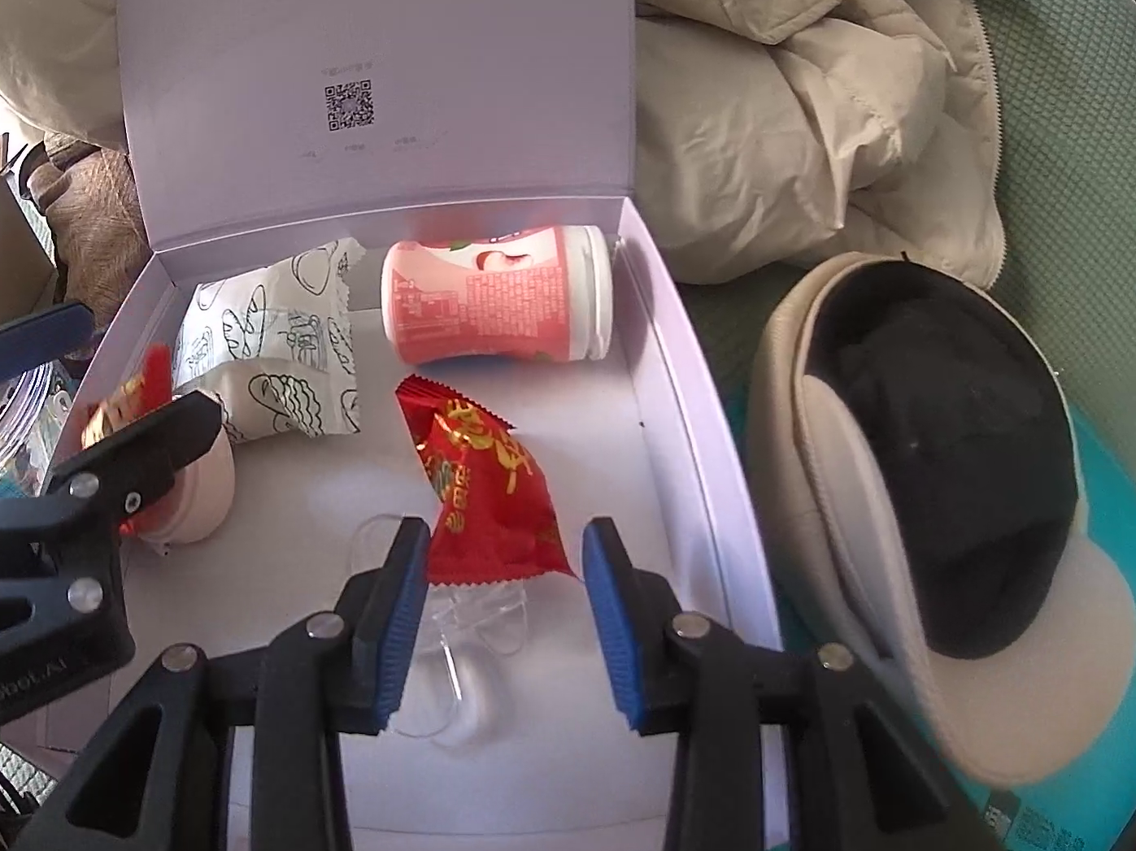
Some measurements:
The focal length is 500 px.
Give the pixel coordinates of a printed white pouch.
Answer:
(275,348)
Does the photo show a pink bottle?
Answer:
Yes
